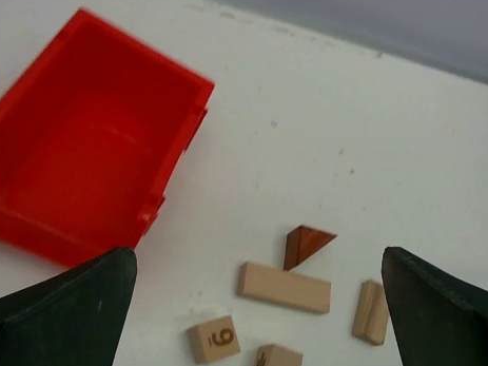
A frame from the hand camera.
The lateral correction needed for the wedge at (307, 244) is to the right.
Only counting the approach direction, the wedge at (307, 244) is forward of the fingertip plane by 152 mm.
